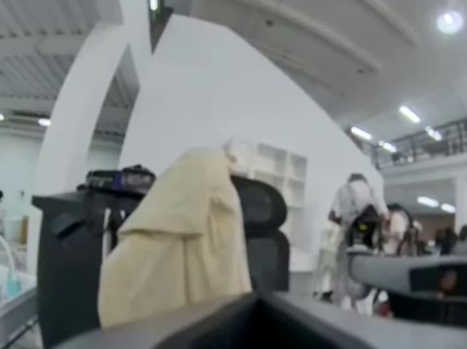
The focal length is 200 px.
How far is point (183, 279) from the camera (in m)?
0.30
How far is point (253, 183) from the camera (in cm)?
59.8
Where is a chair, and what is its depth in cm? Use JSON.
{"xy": [267, 233], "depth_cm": 60.8}
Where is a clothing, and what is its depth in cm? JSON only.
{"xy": [179, 238], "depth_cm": 30.8}
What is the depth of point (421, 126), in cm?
454.2
